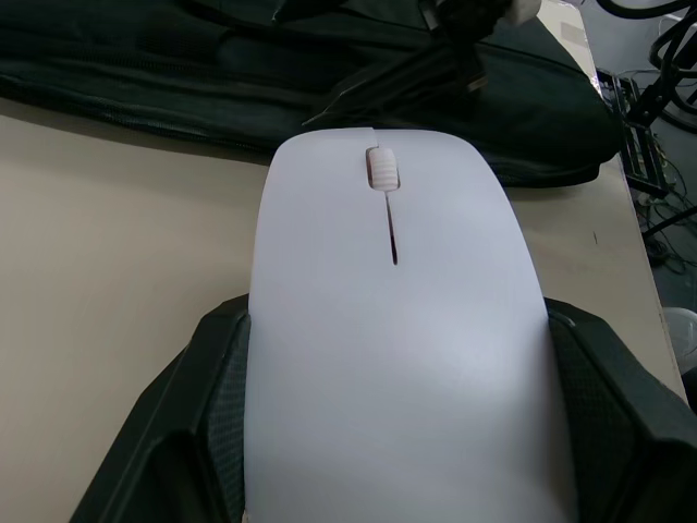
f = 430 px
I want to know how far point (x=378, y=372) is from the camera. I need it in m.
Roughly 0.073 metres from the viewpoint.
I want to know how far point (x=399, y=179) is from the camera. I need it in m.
Roughly 0.101 metres from the viewpoint.
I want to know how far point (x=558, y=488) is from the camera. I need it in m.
Roughly 0.069 metres from the viewpoint.
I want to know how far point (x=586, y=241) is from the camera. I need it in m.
Roughly 0.233 metres from the viewpoint.
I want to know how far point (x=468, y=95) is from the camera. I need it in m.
Roughly 0.224 metres from the viewpoint.
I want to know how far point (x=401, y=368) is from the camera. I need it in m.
Roughly 0.073 metres from the viewpoint.
